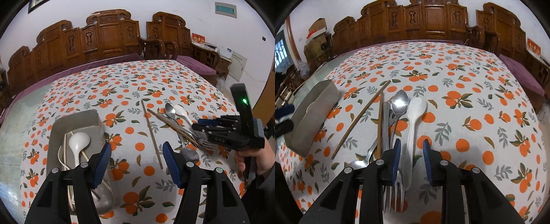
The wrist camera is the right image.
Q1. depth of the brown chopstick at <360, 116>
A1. 18.5 cm

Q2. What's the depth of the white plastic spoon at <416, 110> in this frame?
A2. 16.2 cm

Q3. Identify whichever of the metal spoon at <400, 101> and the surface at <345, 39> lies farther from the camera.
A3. the surface at <345, 39>

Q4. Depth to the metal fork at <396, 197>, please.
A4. 9.9 cm

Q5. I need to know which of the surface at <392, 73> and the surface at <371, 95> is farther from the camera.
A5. the surface at <392, 73>

